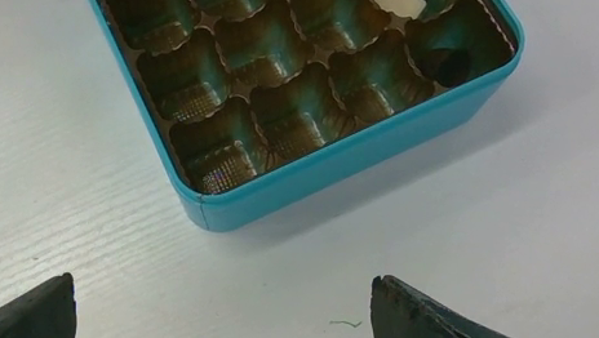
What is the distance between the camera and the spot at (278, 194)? about 28.1 cm
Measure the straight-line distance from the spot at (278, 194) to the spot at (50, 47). about 17.3 cm
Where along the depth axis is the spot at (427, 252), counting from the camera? about 30.8 cm
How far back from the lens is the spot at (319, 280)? about 29.8 cm
